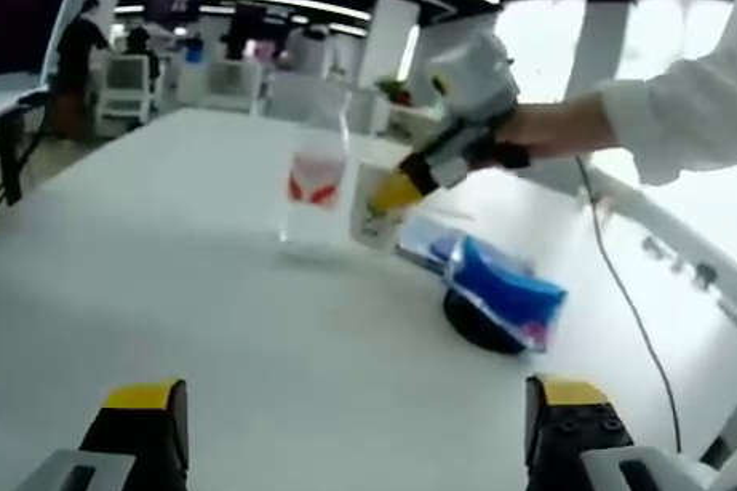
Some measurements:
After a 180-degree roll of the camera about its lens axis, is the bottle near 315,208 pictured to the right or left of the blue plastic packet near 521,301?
right

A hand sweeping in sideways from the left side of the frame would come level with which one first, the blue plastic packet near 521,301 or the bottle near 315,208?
the bottle

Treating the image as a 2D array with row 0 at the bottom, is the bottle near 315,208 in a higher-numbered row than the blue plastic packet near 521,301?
yes

